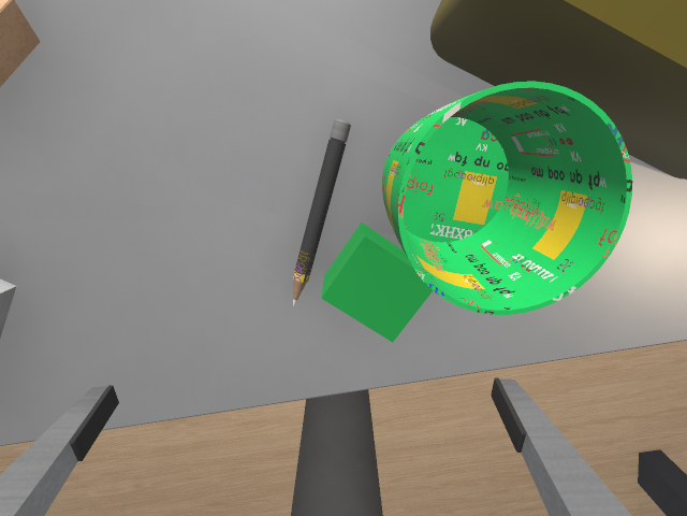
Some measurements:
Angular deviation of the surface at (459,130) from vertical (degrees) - 90°
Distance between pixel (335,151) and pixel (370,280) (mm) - 63 mm
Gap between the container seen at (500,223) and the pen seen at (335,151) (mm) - 21 mm
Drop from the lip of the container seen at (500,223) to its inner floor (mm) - 78 mm
